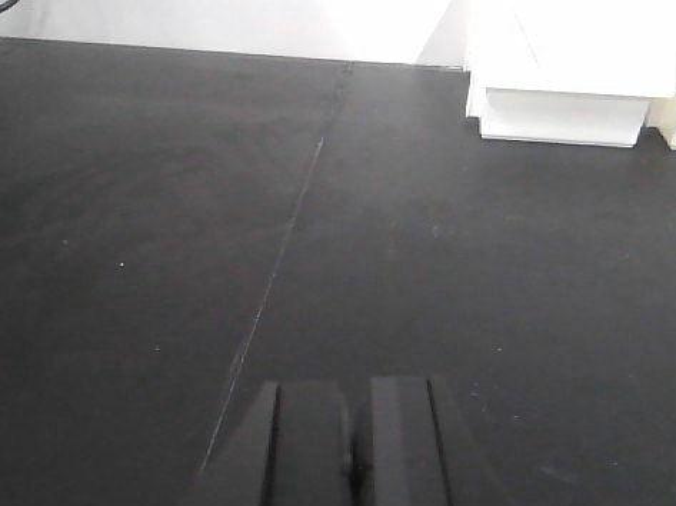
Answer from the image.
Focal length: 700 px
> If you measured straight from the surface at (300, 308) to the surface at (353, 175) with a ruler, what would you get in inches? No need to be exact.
7
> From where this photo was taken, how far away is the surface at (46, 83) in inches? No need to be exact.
28
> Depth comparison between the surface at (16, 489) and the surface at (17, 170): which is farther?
surface at (17, 170)
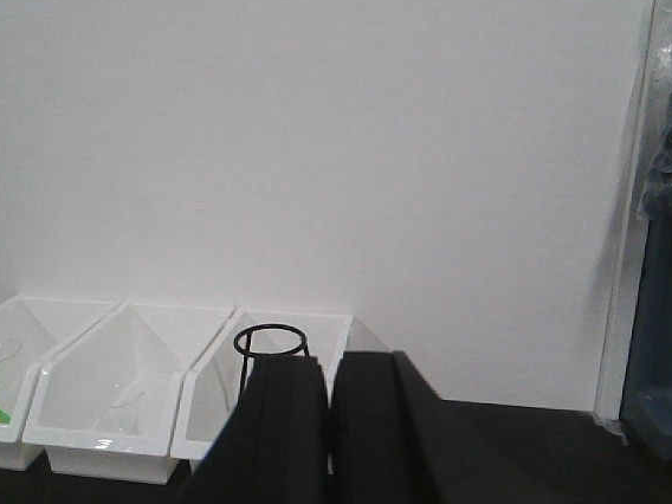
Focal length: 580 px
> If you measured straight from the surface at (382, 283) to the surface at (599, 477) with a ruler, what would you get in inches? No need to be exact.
12
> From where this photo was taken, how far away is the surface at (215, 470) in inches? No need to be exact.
3
